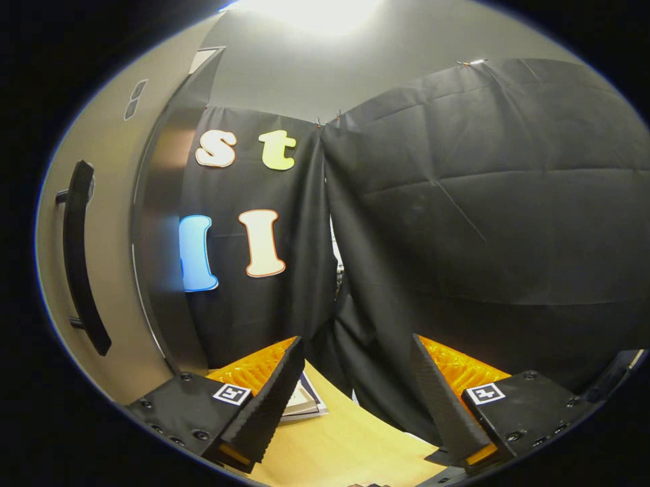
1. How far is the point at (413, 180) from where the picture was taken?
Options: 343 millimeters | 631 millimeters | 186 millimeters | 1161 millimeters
631 millimeters
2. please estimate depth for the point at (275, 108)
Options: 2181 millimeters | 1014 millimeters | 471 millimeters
1014 millimeters
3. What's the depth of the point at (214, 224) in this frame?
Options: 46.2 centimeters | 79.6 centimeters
79.6 centimeters
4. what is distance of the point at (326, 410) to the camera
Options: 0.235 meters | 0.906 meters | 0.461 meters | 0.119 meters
0.461 meters
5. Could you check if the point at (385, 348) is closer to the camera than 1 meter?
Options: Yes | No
Yes
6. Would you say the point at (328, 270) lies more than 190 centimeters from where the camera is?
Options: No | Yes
No
